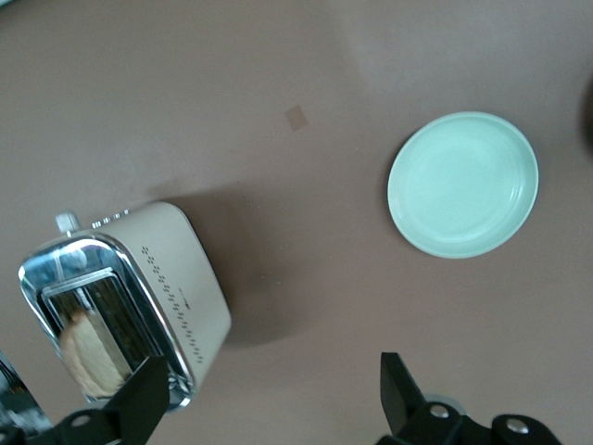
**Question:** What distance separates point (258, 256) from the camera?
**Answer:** The depth is 22.6 in.

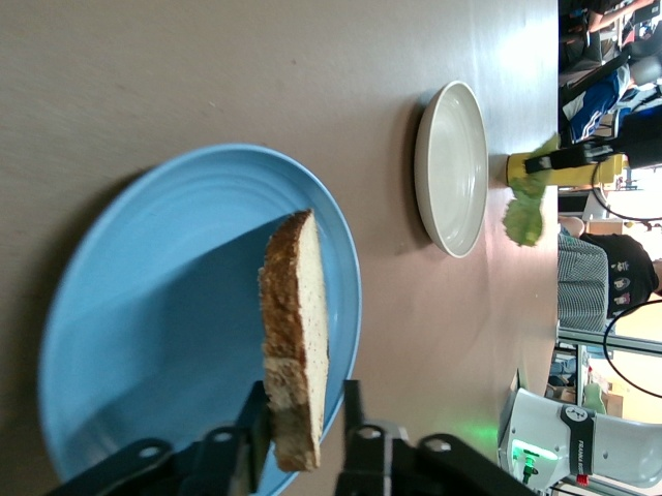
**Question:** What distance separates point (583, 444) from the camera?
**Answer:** The depth is 29.5 in.

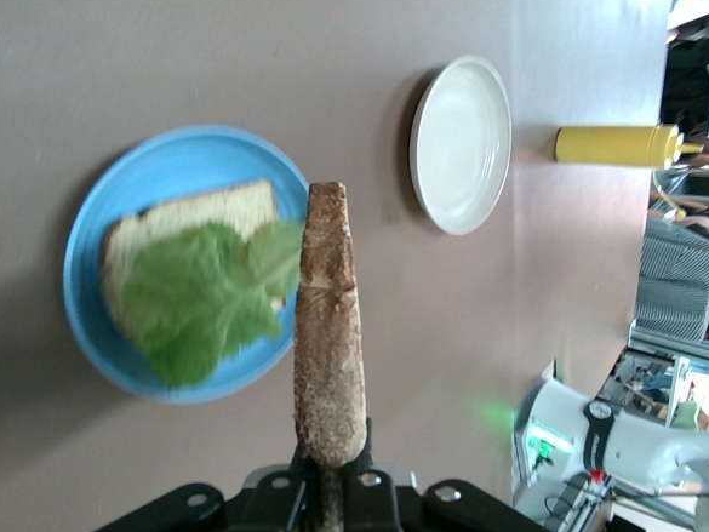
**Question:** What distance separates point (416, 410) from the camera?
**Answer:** The depth is 25.0 in.

